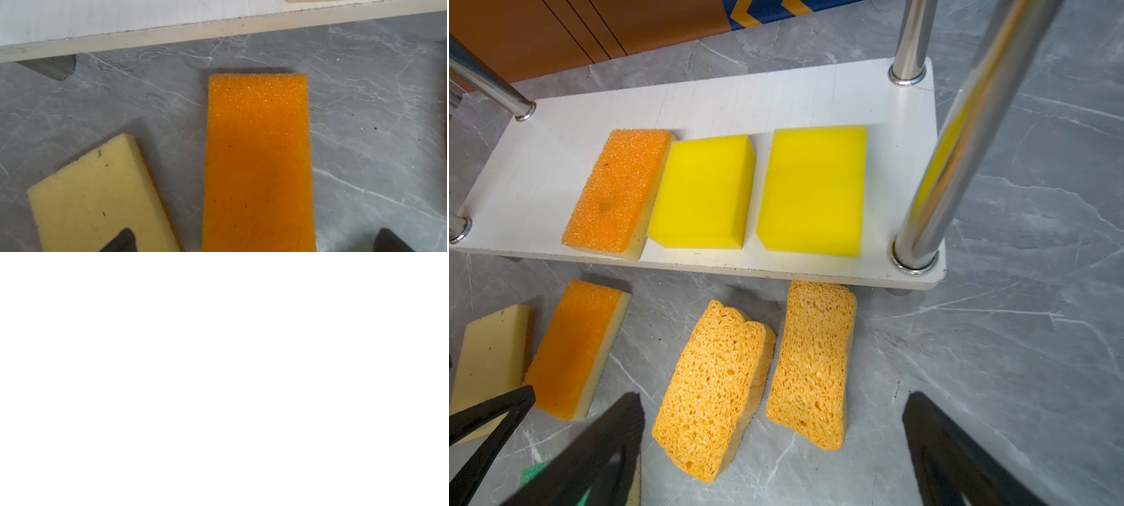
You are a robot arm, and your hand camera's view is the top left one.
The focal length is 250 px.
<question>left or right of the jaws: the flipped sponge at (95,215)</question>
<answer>left</answer>
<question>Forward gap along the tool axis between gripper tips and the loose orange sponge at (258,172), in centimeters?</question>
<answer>about 6.0 cm</answer>
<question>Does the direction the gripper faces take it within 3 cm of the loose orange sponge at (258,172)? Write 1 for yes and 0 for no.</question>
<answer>1</answer>
